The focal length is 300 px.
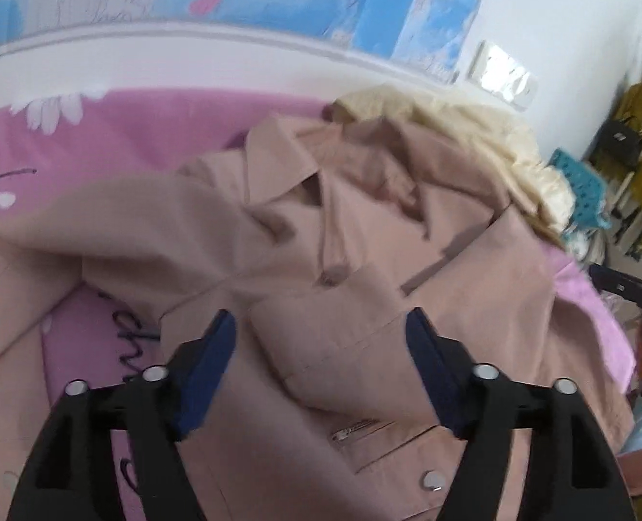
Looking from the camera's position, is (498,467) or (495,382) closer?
(498,467)

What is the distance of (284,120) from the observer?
0.315m

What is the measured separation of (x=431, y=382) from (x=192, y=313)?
131 millimetres

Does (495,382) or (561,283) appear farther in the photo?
(561,283)

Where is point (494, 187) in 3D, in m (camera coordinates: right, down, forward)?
(0.207, -0.085, 0.305)

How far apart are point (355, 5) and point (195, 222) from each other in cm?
34.7

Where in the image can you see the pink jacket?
(345,291)

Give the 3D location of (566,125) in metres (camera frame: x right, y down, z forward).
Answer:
(0.801, -0.422, 0.649)

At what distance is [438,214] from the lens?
0.303m

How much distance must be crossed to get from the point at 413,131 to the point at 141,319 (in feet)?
1.106

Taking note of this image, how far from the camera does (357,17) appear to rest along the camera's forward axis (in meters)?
0.300

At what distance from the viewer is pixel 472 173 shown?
12.44 inches

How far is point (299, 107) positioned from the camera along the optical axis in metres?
0.375

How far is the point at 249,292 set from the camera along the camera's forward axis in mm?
171

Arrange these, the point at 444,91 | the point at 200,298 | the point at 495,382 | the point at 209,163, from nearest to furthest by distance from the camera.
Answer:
1. the point at 495,382
2. the point at 200,298
3. the point at 209,163
4. the point at 444,91

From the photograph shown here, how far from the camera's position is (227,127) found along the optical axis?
0.348 metres

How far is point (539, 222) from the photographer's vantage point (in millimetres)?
437

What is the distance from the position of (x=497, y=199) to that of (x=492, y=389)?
30.8cm

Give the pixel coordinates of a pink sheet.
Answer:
(93, 151)
